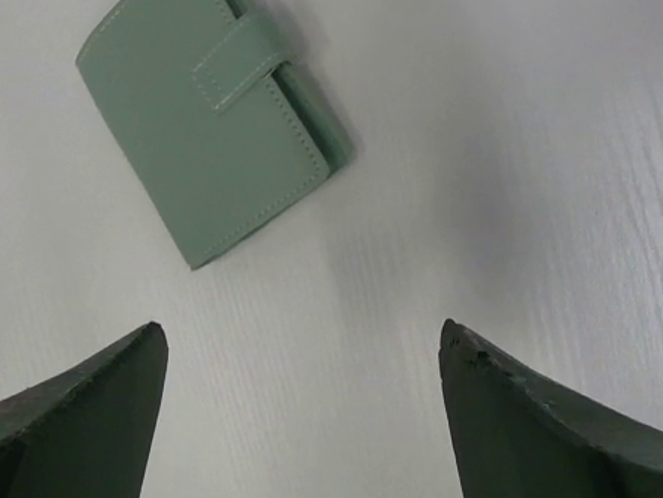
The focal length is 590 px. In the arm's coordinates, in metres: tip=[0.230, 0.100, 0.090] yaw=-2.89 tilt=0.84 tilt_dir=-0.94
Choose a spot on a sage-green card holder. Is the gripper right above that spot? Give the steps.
Sage-green card holder: pixel (222, 128)
Going straight down, the gripper lands at: (384, 289)
Gap right in the picture ~ -0.058 m
Gap up in the picture ~ 0.059 m
Picture right, in the arm's axes = (cos(yaw), sin(yaw)) = (cos(-2.89), sin(-2.89)) = (-0.969, -0.249)
Picture up, in the arm's axes = (-sin(yaw), cos(yaw)) = (0.249, -0.969)
Move = gap right * picture right + gap up * picture up = -0.058 * (-0.969, -0.249) + 0.059 * (0.249, -0.969) = (0.071, -0.043) m
New position = tip + move = (0.230, 0.100) + (0.071, -0.043) = (0.301, 0.057) m
Distance to move = sqrt(0.071**2 + (-0.043)**2) = 0.083 m
Lined up (within 0.02 m)? 0.083 >= 0.02, so no
